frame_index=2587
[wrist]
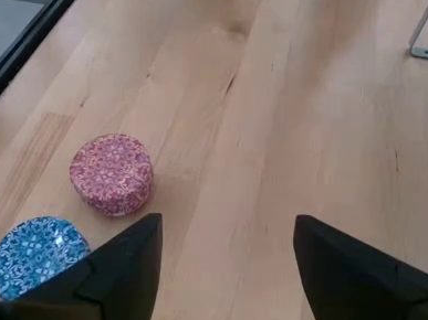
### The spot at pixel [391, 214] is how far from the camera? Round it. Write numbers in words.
twenty-nine centimetres

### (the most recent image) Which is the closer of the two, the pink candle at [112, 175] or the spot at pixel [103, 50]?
the pink candle at [112, 175]

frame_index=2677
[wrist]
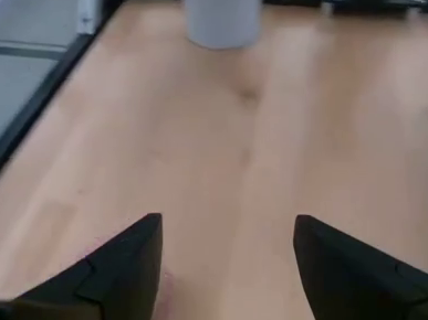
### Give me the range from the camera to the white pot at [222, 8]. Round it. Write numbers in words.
forty centimetres

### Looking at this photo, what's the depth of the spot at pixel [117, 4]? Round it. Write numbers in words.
fifty-three centimetres

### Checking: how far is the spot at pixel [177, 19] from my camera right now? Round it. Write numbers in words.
fifty centimetres

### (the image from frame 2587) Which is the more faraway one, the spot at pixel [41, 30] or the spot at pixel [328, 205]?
the spot at pixel [41, 30]

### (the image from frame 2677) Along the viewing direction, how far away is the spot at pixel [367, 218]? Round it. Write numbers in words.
twenty-nine centimetres

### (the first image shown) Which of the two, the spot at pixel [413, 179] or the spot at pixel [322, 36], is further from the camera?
the spot at pixel [322, 36]

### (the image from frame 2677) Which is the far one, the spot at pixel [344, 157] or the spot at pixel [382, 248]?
the spot at pixel [344, 157]

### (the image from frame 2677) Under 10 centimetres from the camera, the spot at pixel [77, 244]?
no

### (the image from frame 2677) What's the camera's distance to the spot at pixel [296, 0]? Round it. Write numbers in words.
fifty centimetres

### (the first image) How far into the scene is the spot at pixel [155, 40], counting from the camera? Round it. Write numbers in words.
forty-one centimetres

